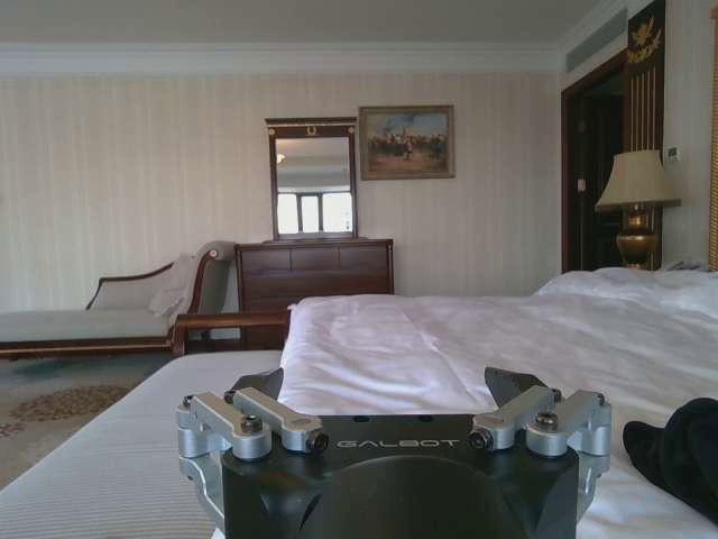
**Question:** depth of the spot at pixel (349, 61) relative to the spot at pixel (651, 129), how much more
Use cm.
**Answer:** About 91 centimeters.

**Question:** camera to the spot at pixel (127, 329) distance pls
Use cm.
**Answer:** About 298 centimeters.

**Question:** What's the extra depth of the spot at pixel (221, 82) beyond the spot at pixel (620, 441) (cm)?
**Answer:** About 311 centimeters.

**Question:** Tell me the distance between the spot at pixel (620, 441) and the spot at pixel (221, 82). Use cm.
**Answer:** About 385 centimeters.

